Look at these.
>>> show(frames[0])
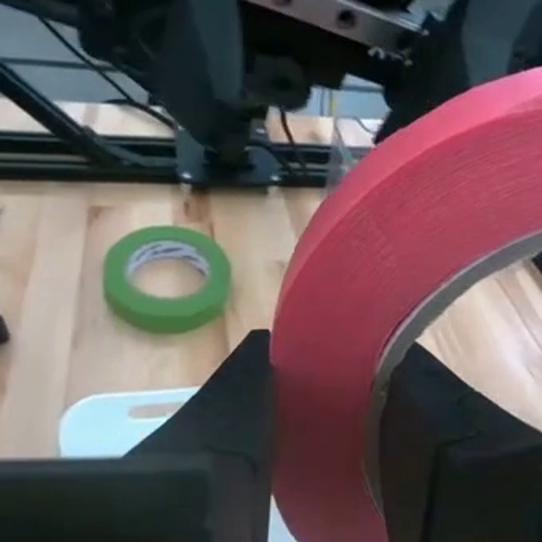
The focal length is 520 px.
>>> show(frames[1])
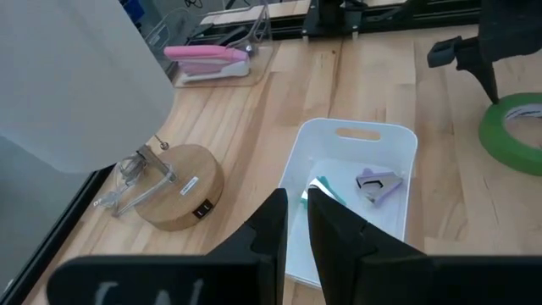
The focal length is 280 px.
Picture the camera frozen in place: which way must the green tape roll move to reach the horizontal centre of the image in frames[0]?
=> right
